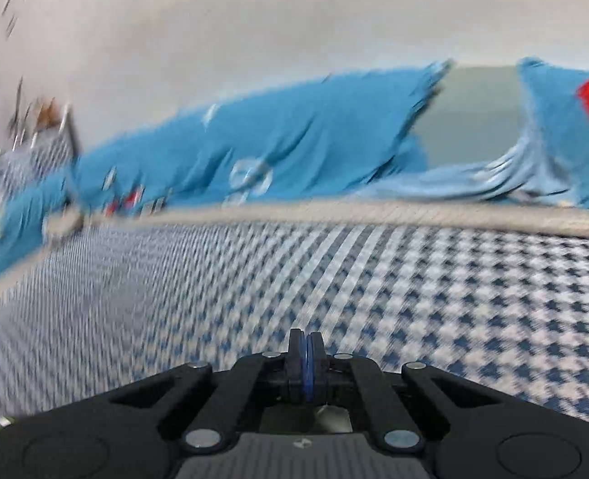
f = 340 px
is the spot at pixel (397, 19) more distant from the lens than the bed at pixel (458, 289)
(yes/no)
yes
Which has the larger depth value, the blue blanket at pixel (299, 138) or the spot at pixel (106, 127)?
the spot at pixel (106, 127)
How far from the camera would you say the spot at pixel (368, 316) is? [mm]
~265 millimetres
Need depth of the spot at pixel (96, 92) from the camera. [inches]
~27.9 inches
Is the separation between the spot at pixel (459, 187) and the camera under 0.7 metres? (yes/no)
yes
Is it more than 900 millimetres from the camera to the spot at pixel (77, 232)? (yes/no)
no
